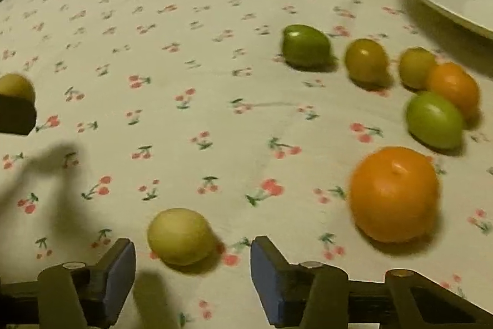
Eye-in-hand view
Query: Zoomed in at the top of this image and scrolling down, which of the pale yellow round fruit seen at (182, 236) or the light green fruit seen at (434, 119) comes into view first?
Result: the light green fruit
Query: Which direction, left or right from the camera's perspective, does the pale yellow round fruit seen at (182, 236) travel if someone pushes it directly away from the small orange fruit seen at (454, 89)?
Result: left
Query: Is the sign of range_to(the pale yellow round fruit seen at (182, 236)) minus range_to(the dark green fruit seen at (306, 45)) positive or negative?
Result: negative
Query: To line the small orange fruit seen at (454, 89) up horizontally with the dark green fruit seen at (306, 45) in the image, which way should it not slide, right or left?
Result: right
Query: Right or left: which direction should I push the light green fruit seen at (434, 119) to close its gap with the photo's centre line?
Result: left
